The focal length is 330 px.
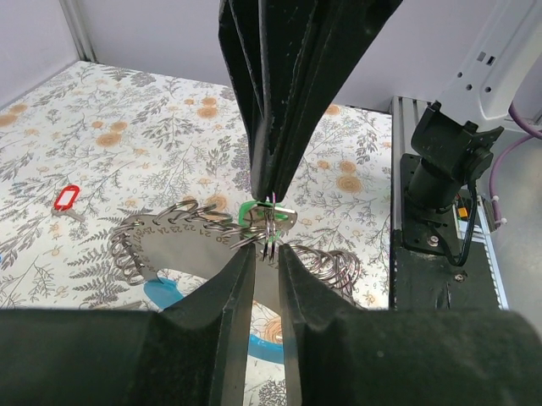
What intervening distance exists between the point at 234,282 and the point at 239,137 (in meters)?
0.504

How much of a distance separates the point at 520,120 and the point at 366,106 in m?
0.396

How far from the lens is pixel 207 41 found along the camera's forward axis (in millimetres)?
713

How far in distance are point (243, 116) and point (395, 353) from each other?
128mm

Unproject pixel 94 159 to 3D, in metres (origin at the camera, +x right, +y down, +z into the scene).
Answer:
(-0.282, -0.076, 0.517)

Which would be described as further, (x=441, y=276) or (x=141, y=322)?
(x=441, y=276)

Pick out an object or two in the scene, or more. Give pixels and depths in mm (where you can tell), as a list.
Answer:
- red tag (67, 196): 457 mm
- green key tag (252, 211): 145 mm
- keyring (169, 241)

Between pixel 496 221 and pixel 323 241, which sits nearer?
pixel 323 241

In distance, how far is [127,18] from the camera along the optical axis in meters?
0.718

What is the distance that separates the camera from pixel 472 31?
594mm

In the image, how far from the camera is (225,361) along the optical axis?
0.196ft

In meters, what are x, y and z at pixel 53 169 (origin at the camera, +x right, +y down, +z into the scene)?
(-0.334, -0.058, 0.497)

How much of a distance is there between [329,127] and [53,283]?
48.9cm

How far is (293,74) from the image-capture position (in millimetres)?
104

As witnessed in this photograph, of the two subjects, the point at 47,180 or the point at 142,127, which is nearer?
the point at 47,180

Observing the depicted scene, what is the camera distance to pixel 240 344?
0.281 feet

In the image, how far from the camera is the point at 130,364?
0.031 meters

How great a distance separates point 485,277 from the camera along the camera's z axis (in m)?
0.398
